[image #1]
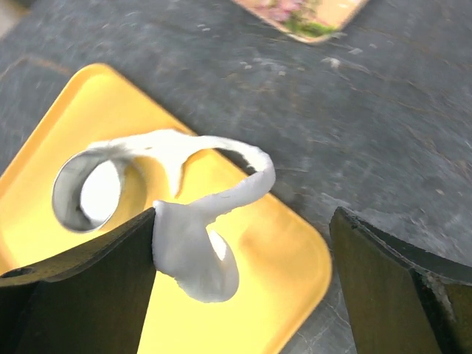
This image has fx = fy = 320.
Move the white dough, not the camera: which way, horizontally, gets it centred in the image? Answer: right
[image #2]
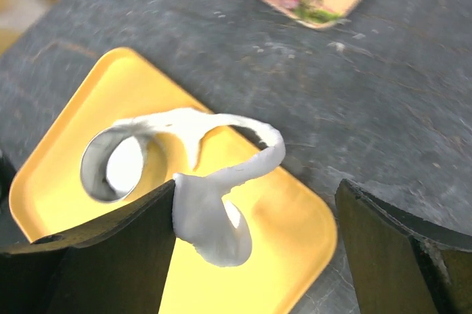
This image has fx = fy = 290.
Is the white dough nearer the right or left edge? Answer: left
